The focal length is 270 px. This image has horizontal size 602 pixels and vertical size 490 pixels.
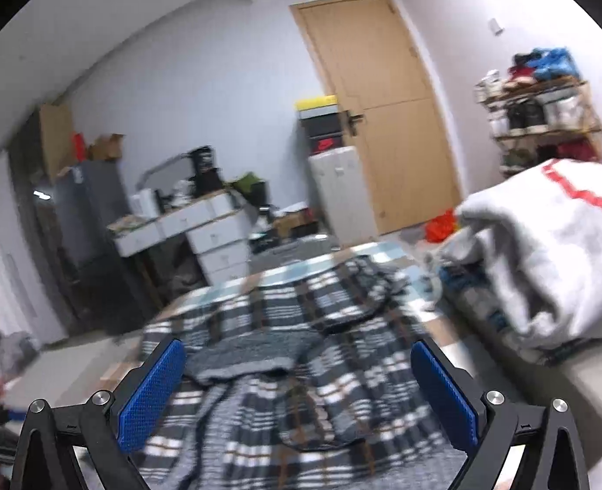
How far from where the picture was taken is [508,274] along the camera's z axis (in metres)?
0.179

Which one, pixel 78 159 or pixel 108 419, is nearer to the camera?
pixel 108 419

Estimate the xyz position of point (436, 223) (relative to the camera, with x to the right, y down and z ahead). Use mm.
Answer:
(850, -142, 1551)

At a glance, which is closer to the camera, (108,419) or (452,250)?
(108,419)

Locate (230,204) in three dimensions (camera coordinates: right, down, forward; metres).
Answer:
(-0.417, -0.241, 1.565)

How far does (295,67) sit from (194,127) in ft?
2.813

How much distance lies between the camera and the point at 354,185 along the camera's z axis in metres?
1.429

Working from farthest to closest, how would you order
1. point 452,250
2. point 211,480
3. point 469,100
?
point 469,100 > point 452,250 > point 211,480

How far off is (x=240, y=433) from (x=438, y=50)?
2326mm

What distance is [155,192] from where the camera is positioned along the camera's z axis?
1484 millimetres

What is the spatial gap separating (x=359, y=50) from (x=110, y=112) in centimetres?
205.6

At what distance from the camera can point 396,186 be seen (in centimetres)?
189.1

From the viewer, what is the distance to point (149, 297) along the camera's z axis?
177.1cm

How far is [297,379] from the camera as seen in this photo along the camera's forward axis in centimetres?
26.6

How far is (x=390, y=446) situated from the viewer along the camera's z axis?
15.9 cm

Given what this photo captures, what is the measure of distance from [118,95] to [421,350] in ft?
8.386

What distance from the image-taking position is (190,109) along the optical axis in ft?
5.615

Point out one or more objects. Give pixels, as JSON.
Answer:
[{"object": "worktop", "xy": [593, 390]}]
